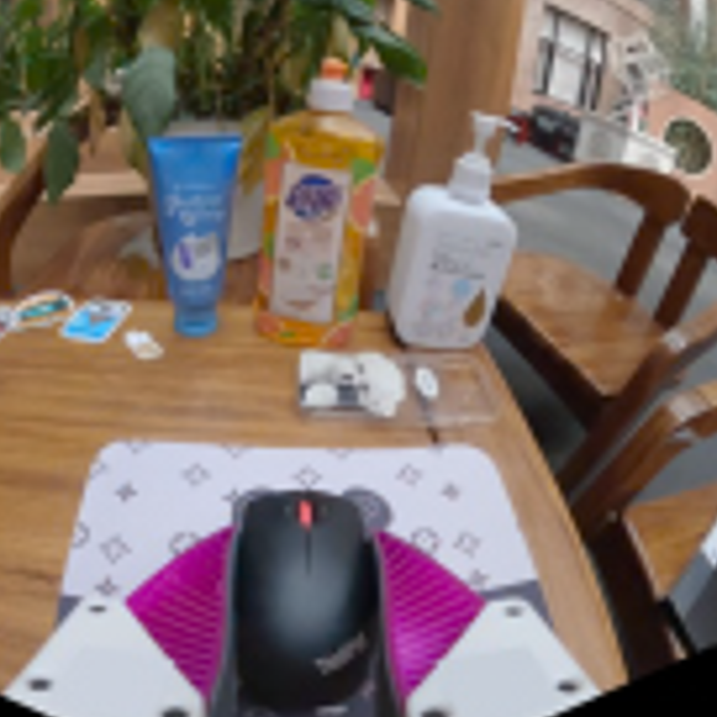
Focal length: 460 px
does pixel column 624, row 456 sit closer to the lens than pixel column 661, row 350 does Yes.
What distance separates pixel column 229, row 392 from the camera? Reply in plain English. Seen from the camera, pixel column 229, row 392 lies at a depth of 12.5 inches.
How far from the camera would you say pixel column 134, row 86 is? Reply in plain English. The camera sees pixel column 134, row 86 at a depth of 18.0 inches.
